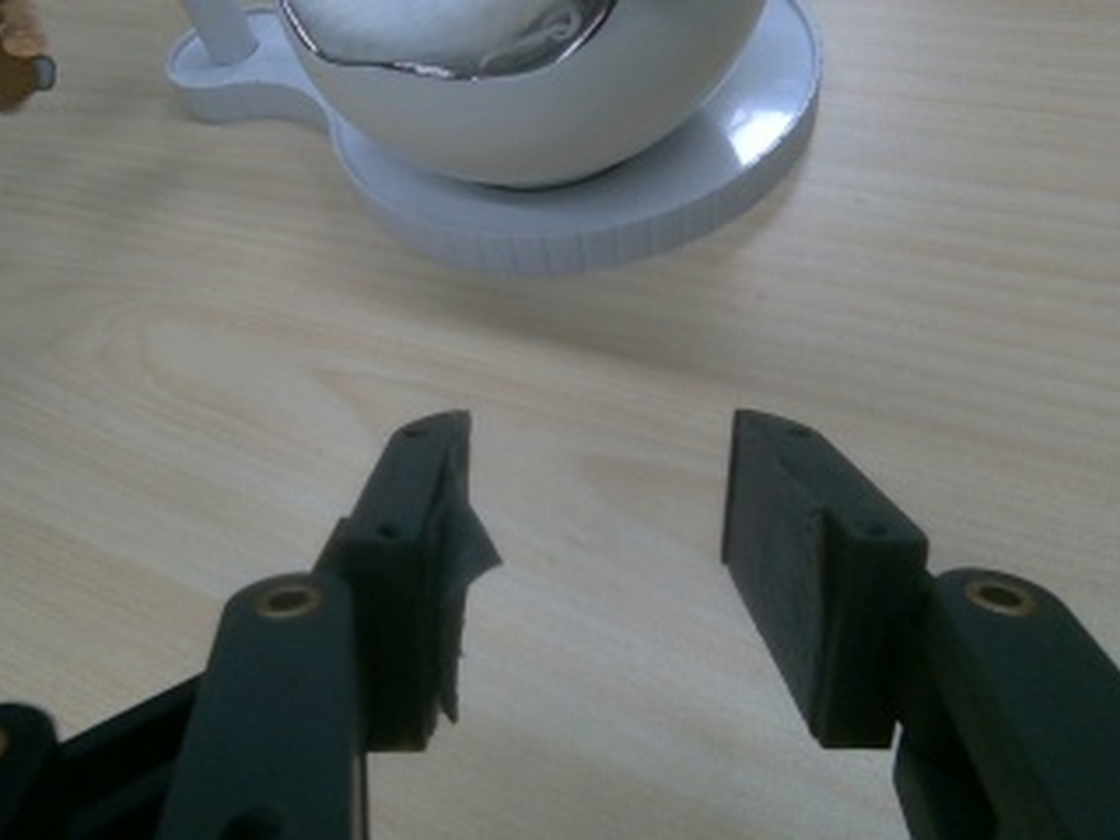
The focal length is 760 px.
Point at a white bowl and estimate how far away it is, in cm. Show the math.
Pixel: (540, 127)
Opposite edges: (323, 94), (708, 94)
Size in pixels = 708 - 323 = 385 px
Real size ≈ 9.9 cm
Depth = focal length · real size / size in pixels = 760 · 9.9 / 385 = 19.5 cm
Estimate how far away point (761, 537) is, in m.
0.09
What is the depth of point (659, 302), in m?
0.21
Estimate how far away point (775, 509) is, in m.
0.09
